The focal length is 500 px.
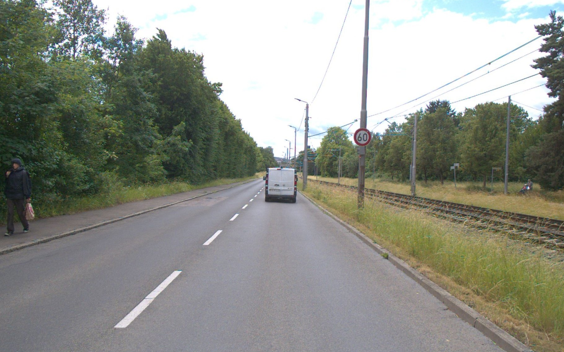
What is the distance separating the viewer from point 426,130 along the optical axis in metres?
68.8

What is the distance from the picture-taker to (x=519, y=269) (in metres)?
6.04

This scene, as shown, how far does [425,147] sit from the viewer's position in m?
67.4

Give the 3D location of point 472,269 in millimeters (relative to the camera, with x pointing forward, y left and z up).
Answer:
(7240, -2781, -1308)

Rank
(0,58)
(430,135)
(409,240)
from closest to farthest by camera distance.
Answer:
(409,240) → (0,58) → (430,135)

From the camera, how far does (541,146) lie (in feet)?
131

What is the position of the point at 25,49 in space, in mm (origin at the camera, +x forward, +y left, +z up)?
(13842, 7027, 3304)

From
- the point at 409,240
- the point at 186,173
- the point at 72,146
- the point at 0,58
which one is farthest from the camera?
the point at 186,173

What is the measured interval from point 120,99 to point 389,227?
19735 mm

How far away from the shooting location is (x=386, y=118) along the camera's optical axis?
52.0 meters

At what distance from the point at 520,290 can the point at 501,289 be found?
460 mm

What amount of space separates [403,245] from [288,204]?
54.4ft

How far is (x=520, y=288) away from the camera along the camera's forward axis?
584 centimetres

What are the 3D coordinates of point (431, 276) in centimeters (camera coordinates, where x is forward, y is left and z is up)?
(744, -224, -143)

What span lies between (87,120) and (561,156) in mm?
35719

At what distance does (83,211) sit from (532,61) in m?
38.7

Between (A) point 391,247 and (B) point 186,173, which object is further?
(B) point 186,173

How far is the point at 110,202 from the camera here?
20.9 m

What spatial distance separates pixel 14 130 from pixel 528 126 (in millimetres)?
41934

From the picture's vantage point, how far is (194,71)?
45283mm

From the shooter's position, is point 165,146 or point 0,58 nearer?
point 0,58

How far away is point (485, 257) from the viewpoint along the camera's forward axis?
6.59 meters

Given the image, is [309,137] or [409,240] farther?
[309,137]
